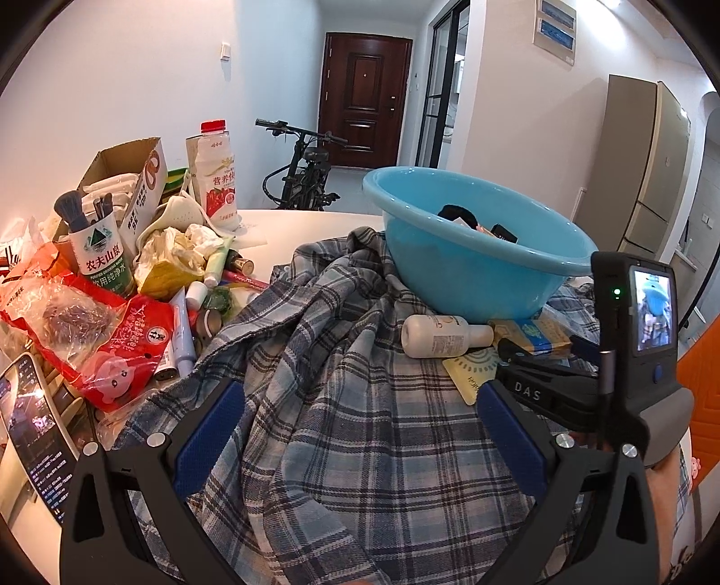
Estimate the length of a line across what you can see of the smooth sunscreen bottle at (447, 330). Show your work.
Physical size ~ 3.7 cm
Edge pixels: (447, 316), (447, 357)
Size in pixels = 357 - 316 = 41 px
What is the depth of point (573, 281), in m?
0.41
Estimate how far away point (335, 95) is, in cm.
303.3
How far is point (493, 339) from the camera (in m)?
0.25
